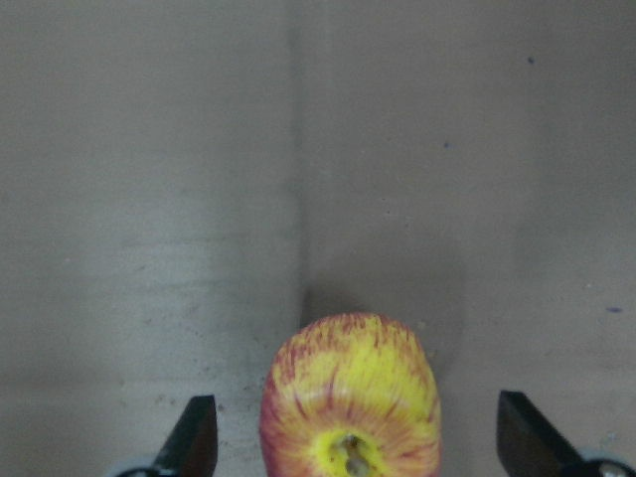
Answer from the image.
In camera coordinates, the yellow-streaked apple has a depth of 14.0 cm.
